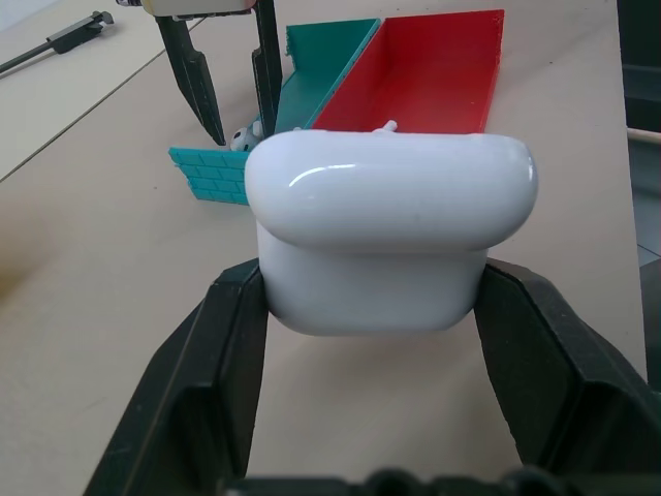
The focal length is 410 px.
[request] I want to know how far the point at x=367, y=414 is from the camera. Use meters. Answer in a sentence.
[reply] In camera coordinates, the point at x=367, y=414 has a depth of 0.118 meters.
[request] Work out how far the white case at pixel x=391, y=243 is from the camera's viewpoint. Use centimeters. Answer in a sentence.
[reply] The z-distance from the camera to the white case at pixel x=391, y=243 is 7.2 centimeters.
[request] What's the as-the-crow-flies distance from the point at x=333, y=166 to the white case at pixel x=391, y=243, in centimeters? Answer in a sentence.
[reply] The white case at pixel x=391, y=243 lies at a distance from the point at x=333, y=166 of about 1.7 centimeters.
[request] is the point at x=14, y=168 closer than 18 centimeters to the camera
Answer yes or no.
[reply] no
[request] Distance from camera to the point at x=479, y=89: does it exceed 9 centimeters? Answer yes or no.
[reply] yes
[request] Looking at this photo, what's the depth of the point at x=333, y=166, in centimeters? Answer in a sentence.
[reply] From where the picture was taken, the point at x=333, y=166 is about 6.8 centimeters away.
